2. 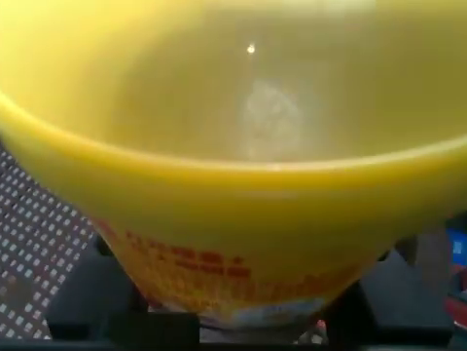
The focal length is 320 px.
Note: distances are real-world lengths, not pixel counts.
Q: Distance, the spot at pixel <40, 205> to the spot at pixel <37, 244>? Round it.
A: 4 centimetres
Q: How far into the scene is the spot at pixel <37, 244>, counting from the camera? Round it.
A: 27 centimetres
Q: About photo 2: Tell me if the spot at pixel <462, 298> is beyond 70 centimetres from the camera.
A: No
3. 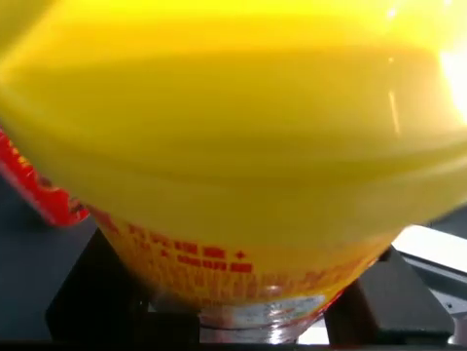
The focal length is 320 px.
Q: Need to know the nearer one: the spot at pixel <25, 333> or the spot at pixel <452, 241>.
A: The spot at pixel <25, 333>
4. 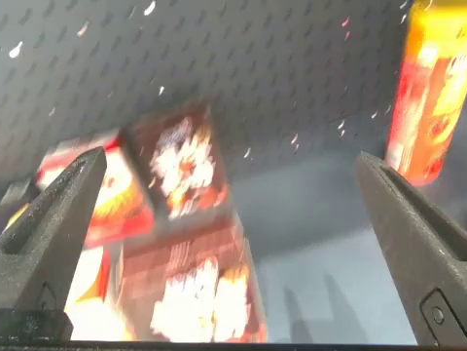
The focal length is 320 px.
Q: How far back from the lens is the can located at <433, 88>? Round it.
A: 36 centimetres
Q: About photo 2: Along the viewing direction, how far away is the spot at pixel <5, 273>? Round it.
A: 26 centimetres
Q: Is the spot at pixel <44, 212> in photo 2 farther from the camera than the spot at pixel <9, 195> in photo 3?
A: No
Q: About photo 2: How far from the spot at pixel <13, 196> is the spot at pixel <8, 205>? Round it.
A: 1 centimetre
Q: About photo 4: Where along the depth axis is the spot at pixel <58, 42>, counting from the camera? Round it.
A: 33 centimetres
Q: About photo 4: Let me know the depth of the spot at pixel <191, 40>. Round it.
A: 37 centimetres
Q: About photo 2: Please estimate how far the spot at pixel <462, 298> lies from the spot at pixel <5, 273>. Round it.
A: 59 centimetres
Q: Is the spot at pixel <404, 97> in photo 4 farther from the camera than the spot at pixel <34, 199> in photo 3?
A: Yes
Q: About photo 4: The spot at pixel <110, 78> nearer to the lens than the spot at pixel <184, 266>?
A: No
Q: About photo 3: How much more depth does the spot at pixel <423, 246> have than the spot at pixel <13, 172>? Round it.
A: 19 centimetres
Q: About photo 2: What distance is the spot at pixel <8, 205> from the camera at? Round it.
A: 29 centimetres
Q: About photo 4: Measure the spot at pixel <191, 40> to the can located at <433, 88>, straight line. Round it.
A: 27 centimetres
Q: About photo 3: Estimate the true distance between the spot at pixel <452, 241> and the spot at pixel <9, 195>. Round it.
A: 56 centimetres
